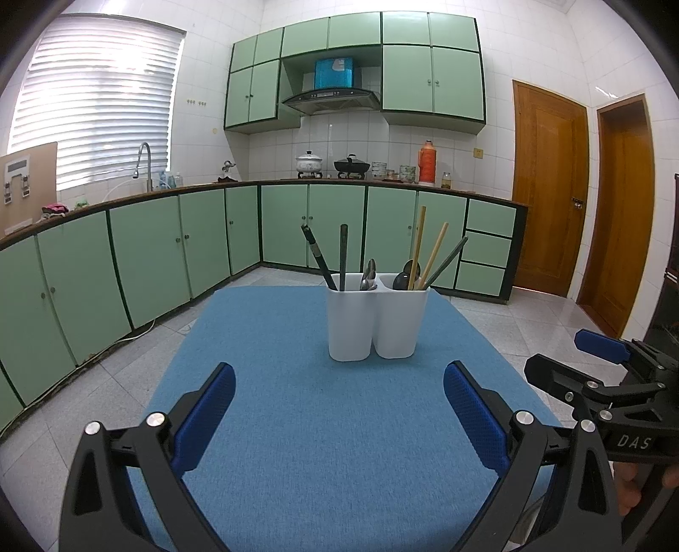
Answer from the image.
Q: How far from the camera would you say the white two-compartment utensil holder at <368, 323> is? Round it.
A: approx. 15 in
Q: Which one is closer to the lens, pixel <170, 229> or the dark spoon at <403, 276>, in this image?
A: the dark spoon at <403, 276>
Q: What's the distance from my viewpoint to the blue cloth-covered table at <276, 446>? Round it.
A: approx. 10 in
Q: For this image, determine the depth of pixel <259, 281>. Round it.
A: approx. 79 in
